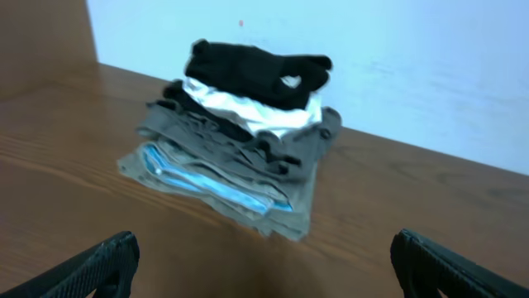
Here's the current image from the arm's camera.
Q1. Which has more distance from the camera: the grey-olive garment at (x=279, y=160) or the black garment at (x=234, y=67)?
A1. black garment

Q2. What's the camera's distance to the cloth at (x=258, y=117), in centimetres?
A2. 38.0

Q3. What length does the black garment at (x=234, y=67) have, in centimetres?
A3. 21.5

